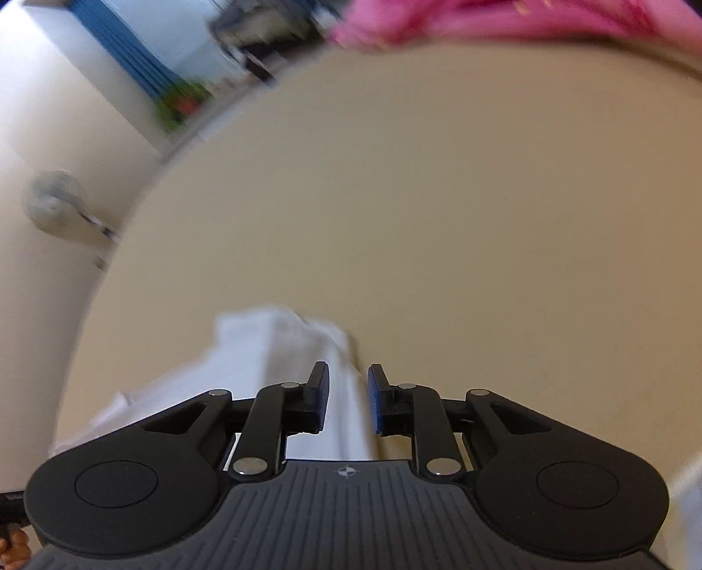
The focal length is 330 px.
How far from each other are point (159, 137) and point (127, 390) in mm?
2024

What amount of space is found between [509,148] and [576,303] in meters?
0.20

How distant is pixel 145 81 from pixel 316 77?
1857 mm

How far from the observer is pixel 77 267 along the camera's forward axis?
1600mm

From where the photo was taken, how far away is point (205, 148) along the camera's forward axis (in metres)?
1.12

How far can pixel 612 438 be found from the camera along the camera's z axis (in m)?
0.13

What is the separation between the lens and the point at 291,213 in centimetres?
44.3

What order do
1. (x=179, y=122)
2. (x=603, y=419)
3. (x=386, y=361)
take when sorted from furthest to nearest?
(x=179, y=122) > (x=386, y=361) > (x=603, y=419)

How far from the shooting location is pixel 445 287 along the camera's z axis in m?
0.26

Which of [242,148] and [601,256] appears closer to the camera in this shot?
[601,256]

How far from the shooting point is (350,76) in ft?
2.43

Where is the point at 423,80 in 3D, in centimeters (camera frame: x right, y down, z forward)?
(13.9, -40.6, 51.7)

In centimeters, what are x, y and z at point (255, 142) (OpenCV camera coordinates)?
(-24.6, -39.2, 76.4)

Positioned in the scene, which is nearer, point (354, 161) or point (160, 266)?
point (354, 161)

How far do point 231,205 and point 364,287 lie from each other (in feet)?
1.32

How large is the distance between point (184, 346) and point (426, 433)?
1.350ft

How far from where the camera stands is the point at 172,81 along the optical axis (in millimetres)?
1808

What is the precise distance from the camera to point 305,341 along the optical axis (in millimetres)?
248

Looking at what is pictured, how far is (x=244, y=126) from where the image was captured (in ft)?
3.18

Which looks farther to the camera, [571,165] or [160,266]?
[160,266]

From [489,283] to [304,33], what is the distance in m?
2.02

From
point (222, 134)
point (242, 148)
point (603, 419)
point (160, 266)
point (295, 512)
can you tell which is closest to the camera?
point (295, 512)

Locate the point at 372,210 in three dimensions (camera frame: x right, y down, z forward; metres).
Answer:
(0.025, -0.093, 0.359)
